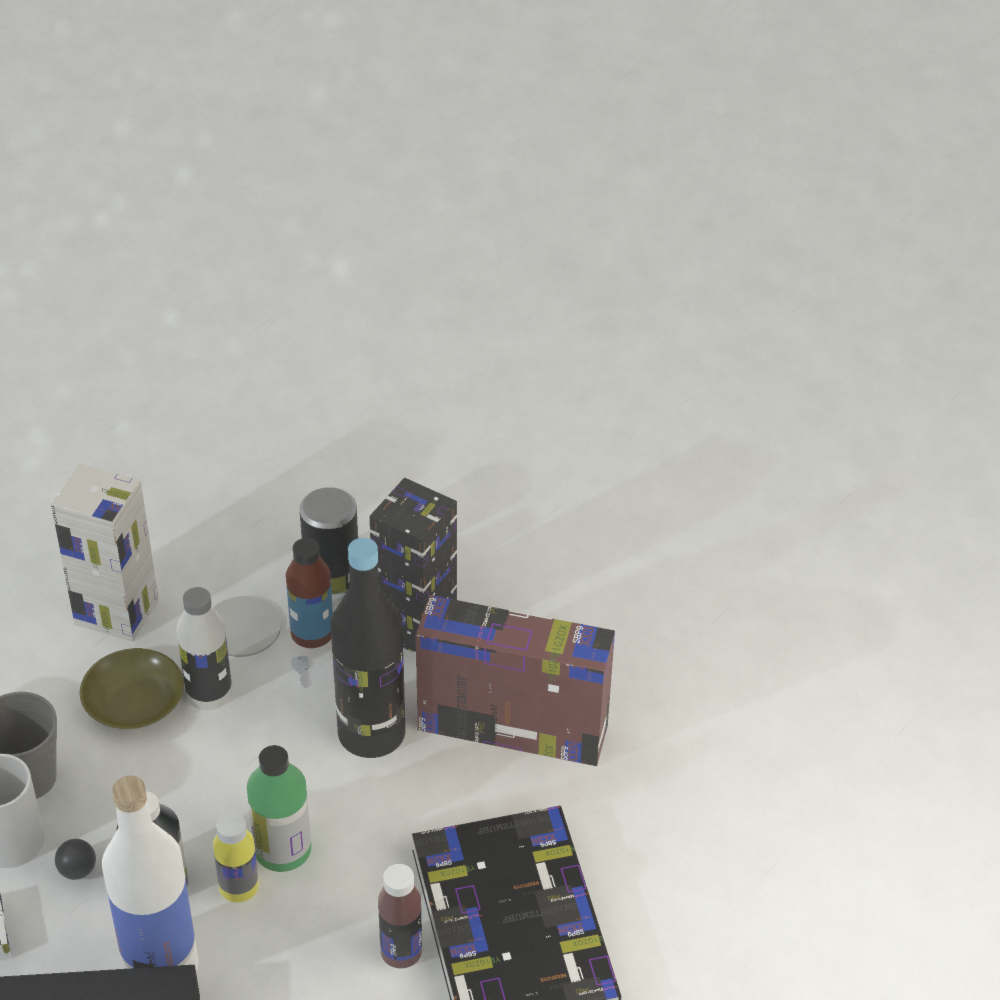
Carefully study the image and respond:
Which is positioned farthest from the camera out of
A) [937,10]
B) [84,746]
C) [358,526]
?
[937,10]

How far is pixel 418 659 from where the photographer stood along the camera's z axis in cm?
234.6

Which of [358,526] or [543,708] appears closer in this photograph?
[543,708]

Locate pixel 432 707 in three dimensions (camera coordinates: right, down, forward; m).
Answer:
(-0.074, 0.229, 2.400)

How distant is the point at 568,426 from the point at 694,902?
2.377 feet

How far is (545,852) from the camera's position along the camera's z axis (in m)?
2.288

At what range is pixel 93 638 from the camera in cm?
252.4

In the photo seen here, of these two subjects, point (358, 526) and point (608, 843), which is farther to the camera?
point (358, 526)

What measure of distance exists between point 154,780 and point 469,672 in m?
0.369

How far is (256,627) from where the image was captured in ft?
8.313

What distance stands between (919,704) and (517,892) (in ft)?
1.761

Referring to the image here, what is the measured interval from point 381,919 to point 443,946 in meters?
0.076

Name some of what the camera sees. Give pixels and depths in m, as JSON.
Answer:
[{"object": "cup", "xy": [30, 736], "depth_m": 2.383}]

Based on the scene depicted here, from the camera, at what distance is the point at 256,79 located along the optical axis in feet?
10.806

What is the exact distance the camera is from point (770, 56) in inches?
131.99

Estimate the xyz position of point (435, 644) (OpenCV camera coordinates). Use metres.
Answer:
(-0.069, 0.154, 2.321)

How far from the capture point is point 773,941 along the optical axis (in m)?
2.252

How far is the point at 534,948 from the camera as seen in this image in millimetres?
2207
